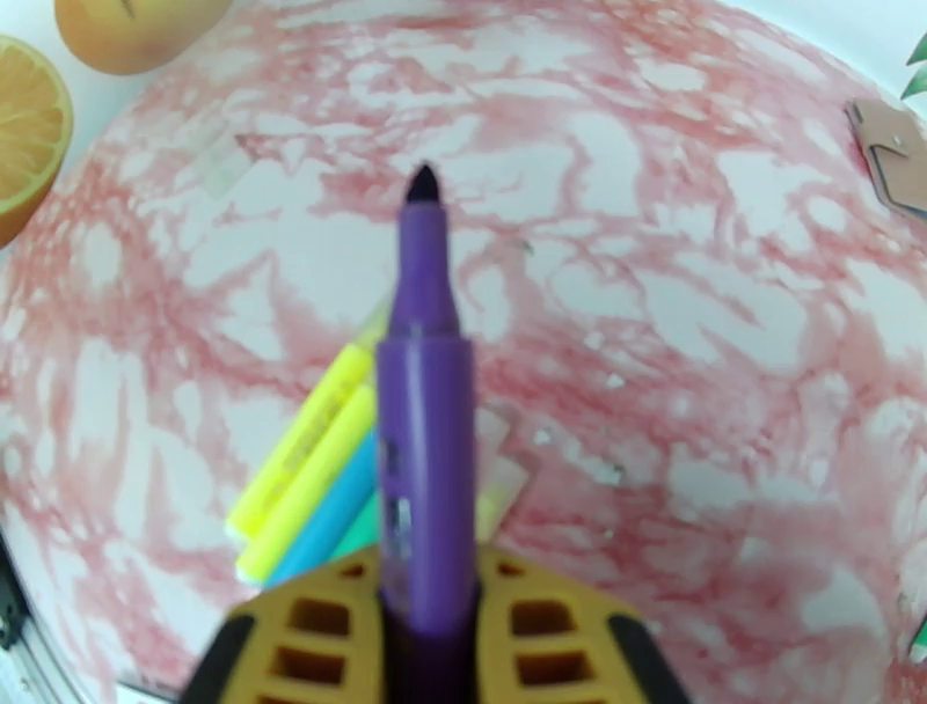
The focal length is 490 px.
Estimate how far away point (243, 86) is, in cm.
33.7
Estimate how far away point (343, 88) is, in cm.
30.0
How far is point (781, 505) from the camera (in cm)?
14.5
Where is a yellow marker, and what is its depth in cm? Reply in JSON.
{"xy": [352, 365], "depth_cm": 19.4}
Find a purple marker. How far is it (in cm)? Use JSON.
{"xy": [426, 394], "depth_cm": 6.1}
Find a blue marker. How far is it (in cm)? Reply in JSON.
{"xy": [313, 545], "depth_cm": 16.4}
